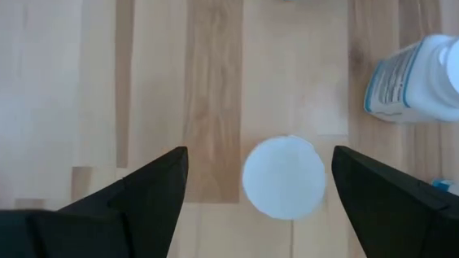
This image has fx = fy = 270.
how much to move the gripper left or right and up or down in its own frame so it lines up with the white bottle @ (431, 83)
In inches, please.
Right by 3.8 in; up by 0.8 in.

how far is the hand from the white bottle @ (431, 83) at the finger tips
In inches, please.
4.3 in.

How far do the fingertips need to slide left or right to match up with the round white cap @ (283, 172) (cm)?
Right by 1.4 cm.

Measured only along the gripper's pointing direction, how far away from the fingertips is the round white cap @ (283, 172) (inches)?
1.0 in.

